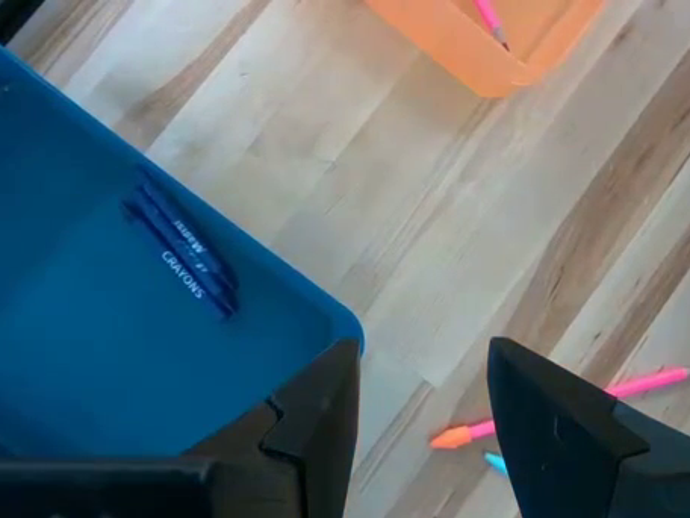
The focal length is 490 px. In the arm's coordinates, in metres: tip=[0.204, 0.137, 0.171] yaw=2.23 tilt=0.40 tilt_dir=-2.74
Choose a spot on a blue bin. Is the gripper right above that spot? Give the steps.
Blue bin: at (70, 361)
Going straight down, the gripper lands at: (372, 320)
Offset right in the image ≈ -0.172 m
Offset up in the image ≈ -0.021 m
Image right, in the arm's axes = (cos(yaw), sin(yaw)) = (cos(2.23), sin(2.23)) = (-0.612, 0.790)
Image up, in the arm's axes = (-sin(yaw), cos(yaw)) = (-0.790, -0.612)
Move = offset right × image right + offset up × image up = -0.172 × (-0.612, 0.790) + (-0.021) × (-0.790, -0.612) = (0.122, -0.123) m
Goal = tip + move = (0.204, 0.137) + (0.122, -0.123) = (0.326, 0.014) m
Distance to move = √(0.122² + (-0.123)²) = 0.173 m
Lined up (within 0.02 m)? 0.173 ≥ 0.02, so no
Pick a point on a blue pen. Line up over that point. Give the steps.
Blue pen: at (167, 255)
Going straight down, the gripper lands at: (372, 320)
Offset right in the image ≈ -0.118 m
Offset up in the image ≈ 0.039 m
Image right, in the arm's axes = (cos(yaw), sin(yaw)) = (cos(2.23), sin(2.23)) = (-0.612, 0.790)
Image up, in the arm's axes = (-sin(yaw), cos(yaw)) = (-0.790, -0.612)
Move = offset right × image right + offset up × image up = -0.118 × (-0.612, 0.790) + 0.039 × (-0.790, -0.612) = (0.041, -0.117) m
Goal = tip + move = (0.204, 0.137) + (0.041, -0.117) = (0.245, 0.020) m
Distance to move = √(0.041² + (-0.117)²) = 0.124 m
Lined up before moving (within 0.02 m)? 0.124 ≥ 0.02, so no
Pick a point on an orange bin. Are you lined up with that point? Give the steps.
Orange bin: at (543, 23)
Going straight down, the gripper lands at: (372, 320)
Offset right in the image ≈ 0.112 m
Offset up in the image ≈ 0.190 m
Image right, in the arm's axes = (cos(yaw), sin(yaw)) = (cos(2.23), sin(2.23)) = (-0.612, 0.790)
Image up, in the arm's axes = (-sin(yaw), cos(yaw)) = (-0.790, -0.612)
Move = offset right × image right + offset up × image up = 0.112 × (-0.612, 0.790) + 0.190 × (-0.790, -0.612) = (-0.219, -0.028) m
Goal = tip + move = (0.204, 0.137) + (-0.219, -0.028) = (-0.015, 0.109) m
Distance to move = √((-0.219)² + (-0.028)²) = 0.221 m
Lined up (within 0.02 m)? 0.221 ≥ 0.02, so no
